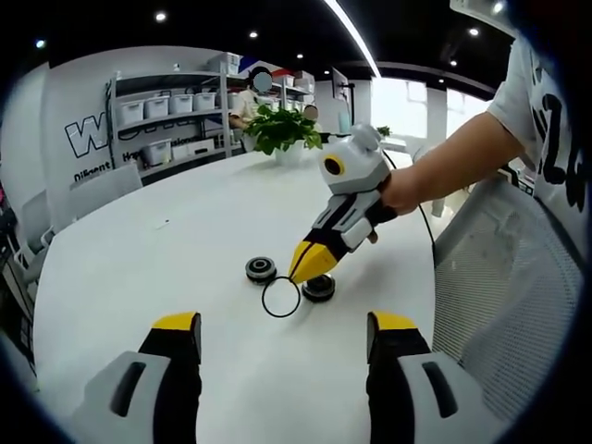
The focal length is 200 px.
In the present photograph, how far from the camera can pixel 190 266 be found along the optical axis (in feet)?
0.954

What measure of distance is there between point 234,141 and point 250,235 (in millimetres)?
2777

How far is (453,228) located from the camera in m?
0.281

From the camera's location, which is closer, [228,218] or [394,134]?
[228,218]

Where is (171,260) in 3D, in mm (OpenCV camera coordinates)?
(-218, 63, 302)

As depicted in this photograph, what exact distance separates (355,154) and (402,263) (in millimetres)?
203

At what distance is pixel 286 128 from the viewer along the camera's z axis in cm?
78.9

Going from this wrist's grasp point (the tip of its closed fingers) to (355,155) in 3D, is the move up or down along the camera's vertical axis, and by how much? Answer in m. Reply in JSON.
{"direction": "up", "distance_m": 0.134}

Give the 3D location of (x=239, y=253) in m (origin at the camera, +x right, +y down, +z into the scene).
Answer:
(-0.090, 0.048, 0.322)

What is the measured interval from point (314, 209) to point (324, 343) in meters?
0.334

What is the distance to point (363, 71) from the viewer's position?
4.101 m

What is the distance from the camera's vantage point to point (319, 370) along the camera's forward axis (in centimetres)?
15.2

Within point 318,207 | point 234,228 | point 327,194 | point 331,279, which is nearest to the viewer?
point 331,279

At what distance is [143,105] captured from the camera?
1.315m

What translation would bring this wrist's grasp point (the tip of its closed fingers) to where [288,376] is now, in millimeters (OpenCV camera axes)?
(-7, 87, 32)

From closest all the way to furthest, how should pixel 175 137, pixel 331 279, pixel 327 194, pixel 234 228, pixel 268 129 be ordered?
pixel 331 279, pixel 234 228, pixel 327 194, pixel 268 129, pixel 175 137

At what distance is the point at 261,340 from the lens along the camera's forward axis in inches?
7.26

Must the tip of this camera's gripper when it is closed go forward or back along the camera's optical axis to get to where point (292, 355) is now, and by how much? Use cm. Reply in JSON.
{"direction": "forward", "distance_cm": 5.3}

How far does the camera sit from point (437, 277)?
256mm

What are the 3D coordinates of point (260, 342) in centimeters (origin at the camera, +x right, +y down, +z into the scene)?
(-3.4, 12.7, 18.3)

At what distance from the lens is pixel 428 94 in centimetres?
350.5

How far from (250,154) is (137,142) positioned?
1.815 m

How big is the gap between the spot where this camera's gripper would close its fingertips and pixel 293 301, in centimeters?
12.5

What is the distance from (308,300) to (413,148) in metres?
5.847

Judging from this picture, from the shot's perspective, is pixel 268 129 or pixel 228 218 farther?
pixel 268 129

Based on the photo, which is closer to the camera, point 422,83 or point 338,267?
point 338,267

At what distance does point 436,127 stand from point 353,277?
596.0cm
